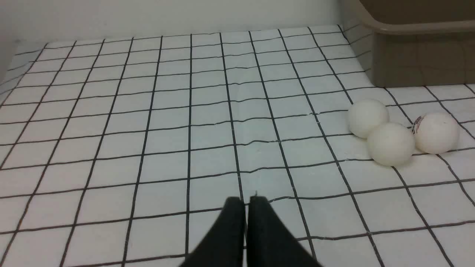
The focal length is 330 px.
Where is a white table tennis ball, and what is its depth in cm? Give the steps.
Position in the image: (436, 129)
Edges: (431, 112), (441, 152)
Size in the image = sqrt((441 - 431)^2 + (152 - 112)^2) = 41 px
True size ≈ 3.7 cm
Distance from the camera = focal length * true size / size in the image = 330 * 3.7 / 41 = 29.8 cm
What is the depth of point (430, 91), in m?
0.394
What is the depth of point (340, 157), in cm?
32.0
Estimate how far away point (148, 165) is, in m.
0.323
